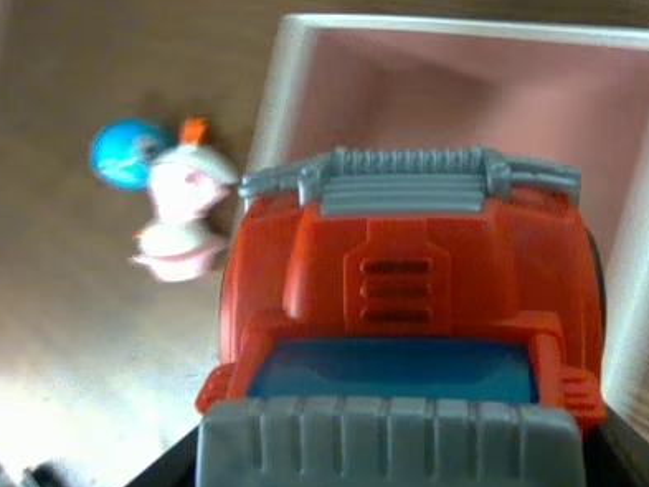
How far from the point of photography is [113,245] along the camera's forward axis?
56.5 cm

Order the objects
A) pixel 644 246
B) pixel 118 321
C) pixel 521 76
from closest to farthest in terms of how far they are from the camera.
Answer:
pixel 644 246, pixel 521 76, pixel 118 321

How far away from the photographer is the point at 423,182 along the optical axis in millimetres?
82

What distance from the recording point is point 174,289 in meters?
0.49

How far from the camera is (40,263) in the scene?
2.184ft

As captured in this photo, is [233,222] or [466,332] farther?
[233,222]

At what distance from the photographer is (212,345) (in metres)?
0.45

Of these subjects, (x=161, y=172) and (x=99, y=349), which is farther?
(x=99, y=349)

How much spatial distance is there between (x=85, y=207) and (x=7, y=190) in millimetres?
206

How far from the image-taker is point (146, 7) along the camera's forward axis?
1.833 feet

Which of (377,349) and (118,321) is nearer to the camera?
(377,349)

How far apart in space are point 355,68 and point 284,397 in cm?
27.7

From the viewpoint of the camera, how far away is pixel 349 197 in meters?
0.08

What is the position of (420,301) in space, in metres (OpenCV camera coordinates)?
(0.013, 0.008, 0.073)

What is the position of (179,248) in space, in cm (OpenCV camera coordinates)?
(-11.0, 0.4, 42.8)

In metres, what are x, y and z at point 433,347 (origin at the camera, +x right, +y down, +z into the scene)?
(0.015, 0.014, 0.071)

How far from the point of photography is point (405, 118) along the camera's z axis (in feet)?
1.11

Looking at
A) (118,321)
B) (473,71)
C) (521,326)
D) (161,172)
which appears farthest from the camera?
(118,321)

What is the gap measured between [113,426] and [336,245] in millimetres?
539

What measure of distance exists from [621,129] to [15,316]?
0.70 meters

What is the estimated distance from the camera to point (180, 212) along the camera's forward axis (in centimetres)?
43.1

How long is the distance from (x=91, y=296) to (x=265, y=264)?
555mm

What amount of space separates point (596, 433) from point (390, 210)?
0.138 feet
